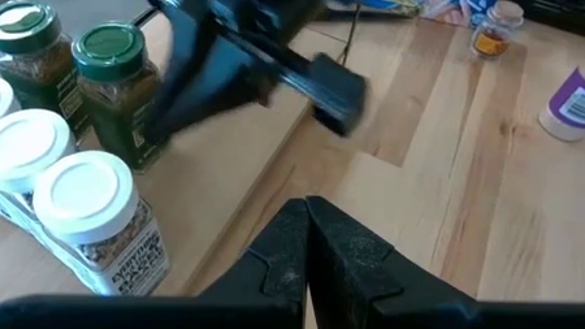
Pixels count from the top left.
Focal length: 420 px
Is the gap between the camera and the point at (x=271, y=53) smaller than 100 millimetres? no
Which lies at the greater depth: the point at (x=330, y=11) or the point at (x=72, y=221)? the point at (x=330, y=11)
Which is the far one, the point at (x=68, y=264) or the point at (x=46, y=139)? the point at (x=68, y=264)
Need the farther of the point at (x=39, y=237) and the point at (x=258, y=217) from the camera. the point at (x=258, y=217)
